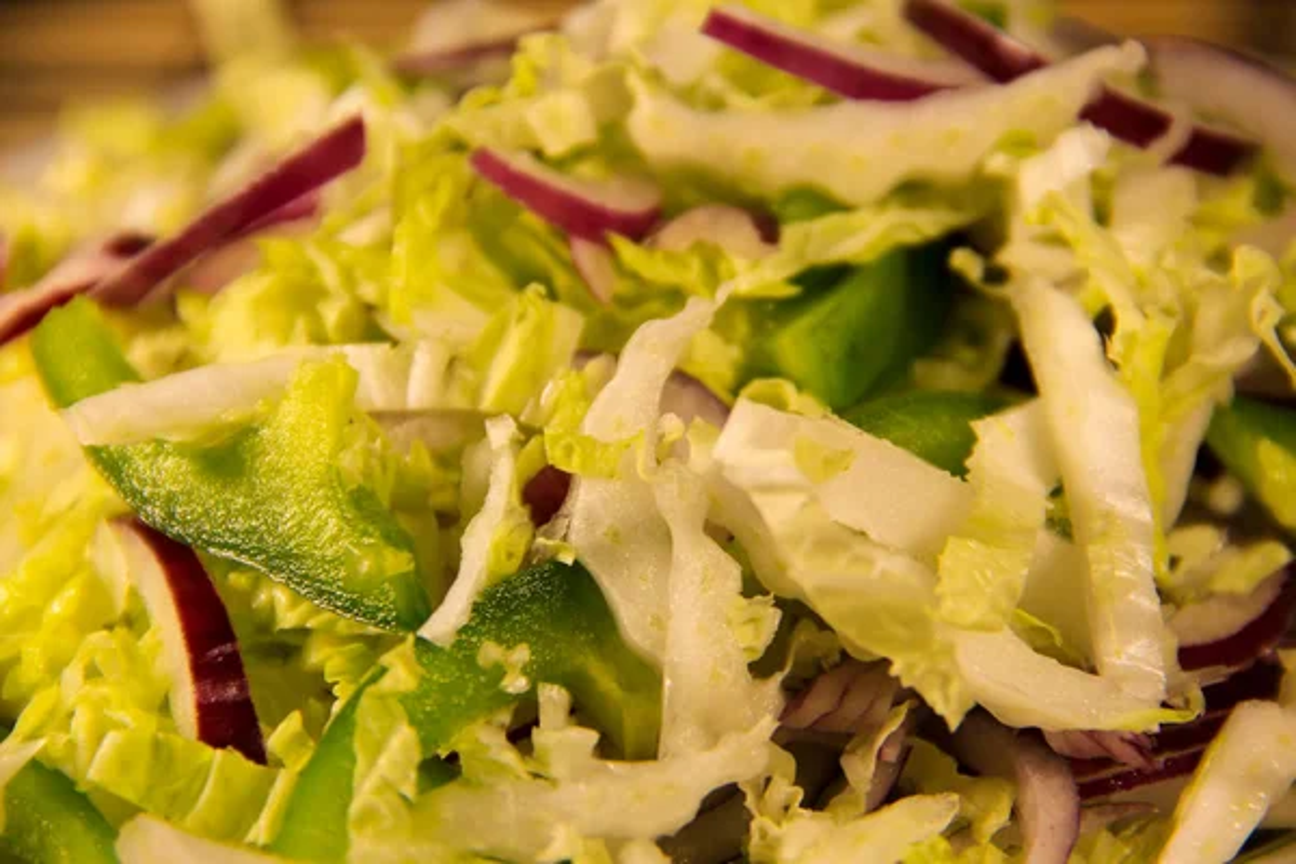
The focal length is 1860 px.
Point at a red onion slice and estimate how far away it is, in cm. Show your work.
Position in the image: (240, 212)
Edges: (100, 299), (363, 132)
Span in pixels = sqrt((363 - 100)^2 + (299 - 132)^2) = 312 px
Real span: about 3.3 cm
Depth = focal length * real span / span in pixels = 1860 * 3.3 / 312 = 19.7 cm
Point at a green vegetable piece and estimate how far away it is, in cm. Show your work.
Position in the image: (253, 482)
Edges: (33, 340), (426, 599)
Span in pixels = sqrt((426 - 33)^2 + (599 - 340)^2) = 471 px
Real span: about 4.2 cm
Depth = focal length * real span / span in pixels = 1860 * 4.2 / 471 = 16.6 cm
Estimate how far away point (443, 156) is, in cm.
19.5
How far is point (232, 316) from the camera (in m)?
0.19
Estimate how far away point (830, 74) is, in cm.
18.9
